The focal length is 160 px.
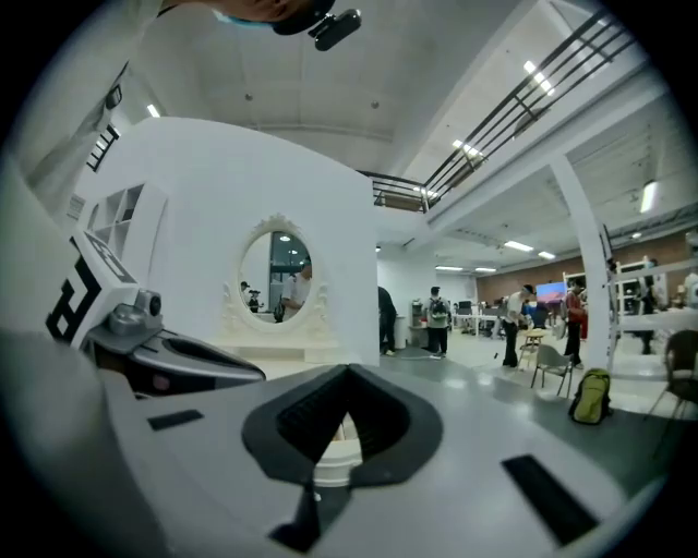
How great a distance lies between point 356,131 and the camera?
3.434 m

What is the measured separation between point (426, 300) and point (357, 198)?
145.77 inches

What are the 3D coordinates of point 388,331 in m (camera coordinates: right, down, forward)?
(0.797, 1.061, 3.373)

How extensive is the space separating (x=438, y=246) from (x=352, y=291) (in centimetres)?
370.1

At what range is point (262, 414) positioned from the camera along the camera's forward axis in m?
0.045

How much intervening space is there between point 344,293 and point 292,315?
332mm

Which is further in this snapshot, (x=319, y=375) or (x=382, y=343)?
(x=382, y=343)

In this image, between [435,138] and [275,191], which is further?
[435,138]

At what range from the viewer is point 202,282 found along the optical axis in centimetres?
81.0

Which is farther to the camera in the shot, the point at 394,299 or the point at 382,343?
the point at 394,299

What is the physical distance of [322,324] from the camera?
35.79 inches

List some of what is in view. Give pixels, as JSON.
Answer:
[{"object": "lit screen", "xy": [544, 292]}]

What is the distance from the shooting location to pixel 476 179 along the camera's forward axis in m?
1.781

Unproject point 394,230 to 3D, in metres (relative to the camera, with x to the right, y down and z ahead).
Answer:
(0.787, -0.952, 2.888)

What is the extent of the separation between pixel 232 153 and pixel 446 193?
3489mm

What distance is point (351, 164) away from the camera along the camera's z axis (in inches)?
178.69

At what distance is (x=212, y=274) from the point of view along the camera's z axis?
830mm

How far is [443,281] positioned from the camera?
15.381 feet
